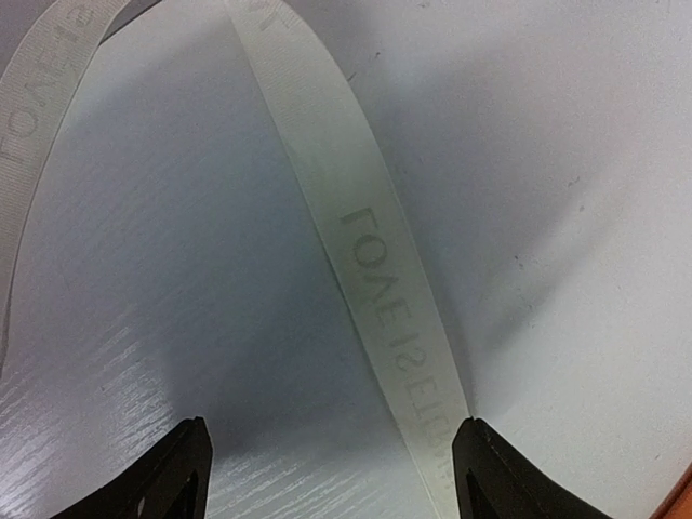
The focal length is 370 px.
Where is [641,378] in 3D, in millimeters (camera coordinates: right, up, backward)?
(157, -65, -137)

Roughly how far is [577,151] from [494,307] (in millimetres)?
69

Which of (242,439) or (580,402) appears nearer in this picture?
(242,439)

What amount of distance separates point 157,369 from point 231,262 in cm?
4.0

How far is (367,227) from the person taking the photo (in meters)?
0.103

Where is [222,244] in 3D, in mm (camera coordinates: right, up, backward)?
(-31, 2, -97)

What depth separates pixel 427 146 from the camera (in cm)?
10.5

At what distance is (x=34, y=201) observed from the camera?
0.280 ft

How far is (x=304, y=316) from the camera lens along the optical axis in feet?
0.337

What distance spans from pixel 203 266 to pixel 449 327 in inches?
3.00

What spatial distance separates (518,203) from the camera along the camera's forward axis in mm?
112

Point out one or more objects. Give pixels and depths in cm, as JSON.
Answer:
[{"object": "table", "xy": [562, 162], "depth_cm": 11.4}, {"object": "ribbon", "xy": [368, 260], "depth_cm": 10.4}]

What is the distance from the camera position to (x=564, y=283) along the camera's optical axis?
119mm

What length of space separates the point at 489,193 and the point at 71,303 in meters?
0.134

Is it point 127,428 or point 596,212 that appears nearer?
point 127,428

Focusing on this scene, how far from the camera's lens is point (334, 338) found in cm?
10.5

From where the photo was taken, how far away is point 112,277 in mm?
92

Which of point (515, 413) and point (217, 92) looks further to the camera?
point (515, 413)
